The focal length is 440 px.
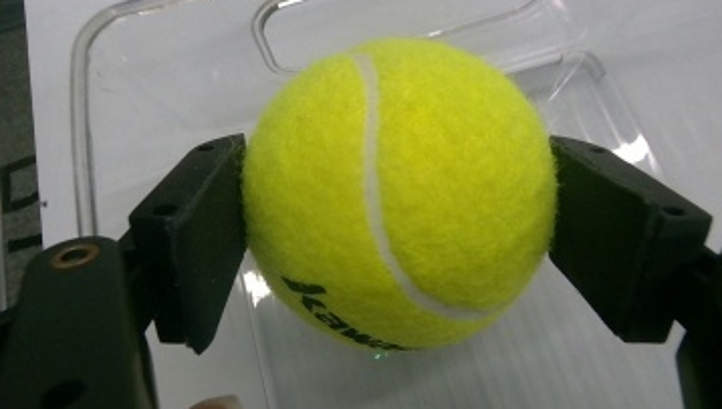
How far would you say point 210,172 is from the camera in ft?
0.292

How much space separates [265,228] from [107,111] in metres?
0.118

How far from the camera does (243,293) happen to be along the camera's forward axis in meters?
0.143

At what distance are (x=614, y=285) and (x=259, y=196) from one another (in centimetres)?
7.4

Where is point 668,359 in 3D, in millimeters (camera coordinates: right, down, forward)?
(93, 47, 130)

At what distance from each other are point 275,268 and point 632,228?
0.070m

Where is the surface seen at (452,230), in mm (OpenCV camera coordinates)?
(17, 5, 80)

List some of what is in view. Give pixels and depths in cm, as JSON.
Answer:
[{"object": "yellow-green tennis ball", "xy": [402, 192], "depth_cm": 7.9}]

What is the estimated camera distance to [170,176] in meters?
0.088

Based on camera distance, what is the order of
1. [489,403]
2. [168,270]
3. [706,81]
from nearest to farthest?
[168,270] → [489,403] → [706,81]

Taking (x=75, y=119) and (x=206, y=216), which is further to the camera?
(x=75, y=119)

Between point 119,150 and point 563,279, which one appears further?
point 119,150

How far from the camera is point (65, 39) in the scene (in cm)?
19.0

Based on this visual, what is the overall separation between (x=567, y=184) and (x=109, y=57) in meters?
0.179

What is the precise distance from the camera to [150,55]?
176mm

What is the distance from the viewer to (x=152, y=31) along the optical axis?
0.591 feet

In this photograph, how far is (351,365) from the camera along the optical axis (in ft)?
0.441

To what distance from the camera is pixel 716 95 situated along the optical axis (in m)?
0.153
